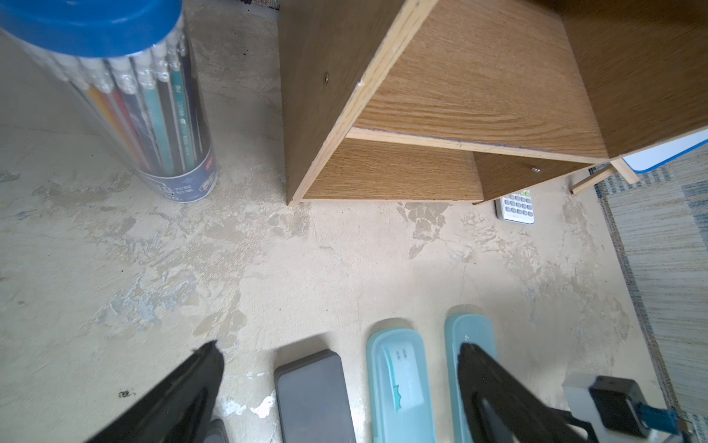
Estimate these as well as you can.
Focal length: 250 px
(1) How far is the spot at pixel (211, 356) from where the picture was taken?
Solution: 3.4 inches
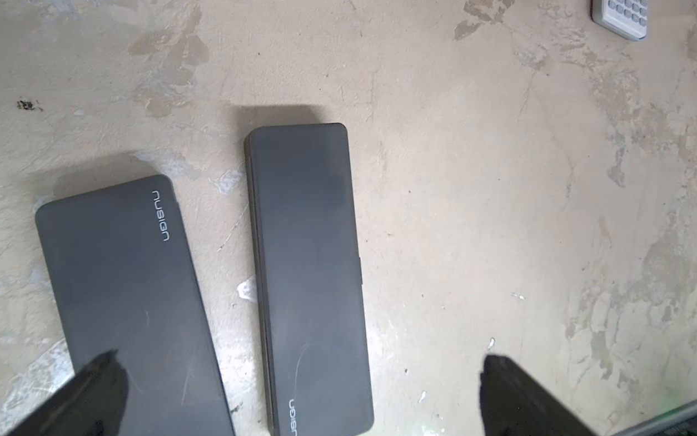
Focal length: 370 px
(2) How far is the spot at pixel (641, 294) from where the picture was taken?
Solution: 18.4 inches
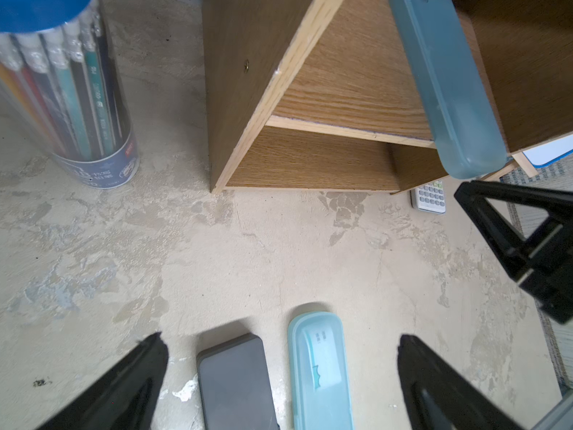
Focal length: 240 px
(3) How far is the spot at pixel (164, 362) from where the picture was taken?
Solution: 3.7 inches
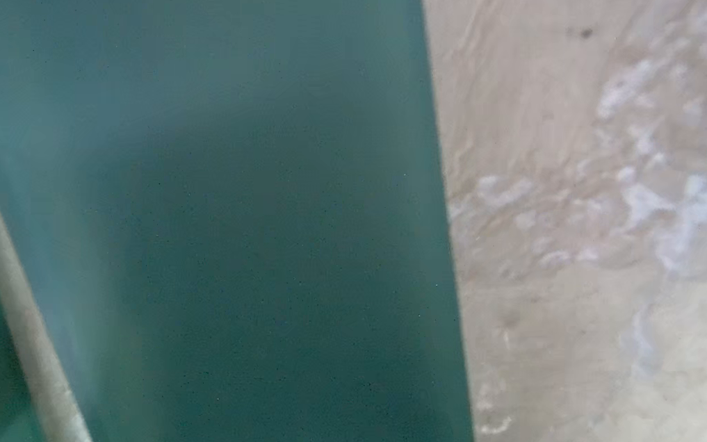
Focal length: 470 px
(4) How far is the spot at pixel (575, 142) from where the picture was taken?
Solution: 4.0 inches
